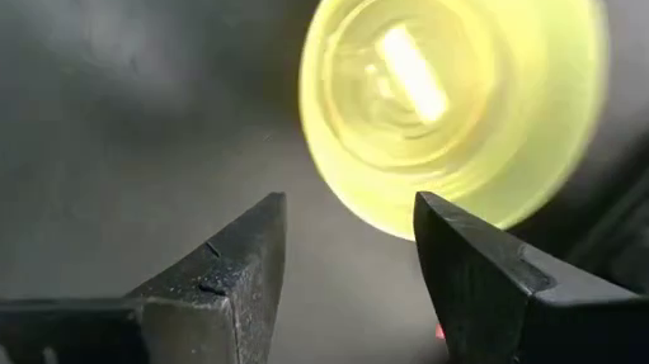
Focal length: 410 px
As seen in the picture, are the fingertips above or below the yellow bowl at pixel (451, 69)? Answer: In the picture, the fingertips are below the yellow bowl at pixel (451, 69).
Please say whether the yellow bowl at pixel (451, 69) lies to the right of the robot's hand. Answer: yes
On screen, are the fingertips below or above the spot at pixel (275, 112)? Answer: In the picture, the fingertips are below the spot at pixel (275, 112).
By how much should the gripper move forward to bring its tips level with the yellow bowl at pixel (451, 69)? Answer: Around 94 millimeters to go.
